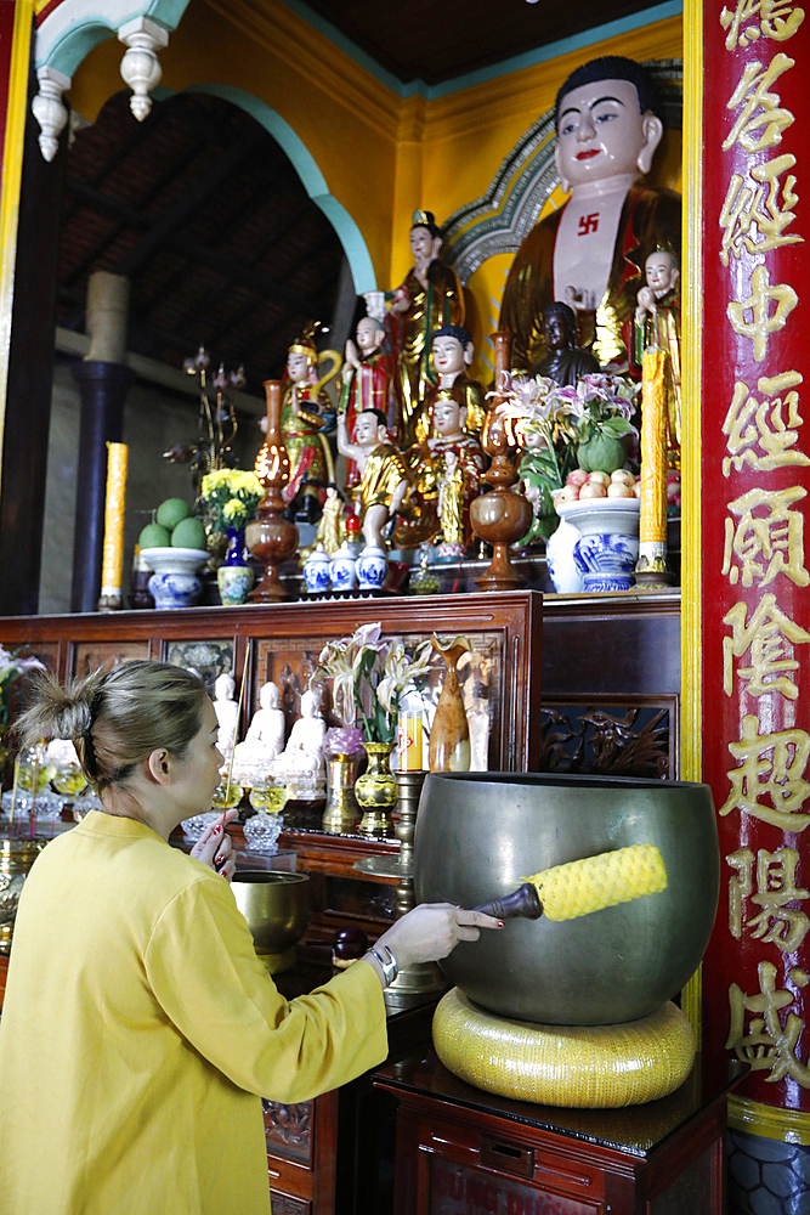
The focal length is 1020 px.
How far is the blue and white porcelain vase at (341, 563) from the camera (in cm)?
260.7
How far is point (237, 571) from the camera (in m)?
2.893
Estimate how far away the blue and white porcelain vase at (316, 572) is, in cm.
267.0
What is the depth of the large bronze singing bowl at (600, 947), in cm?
108.7
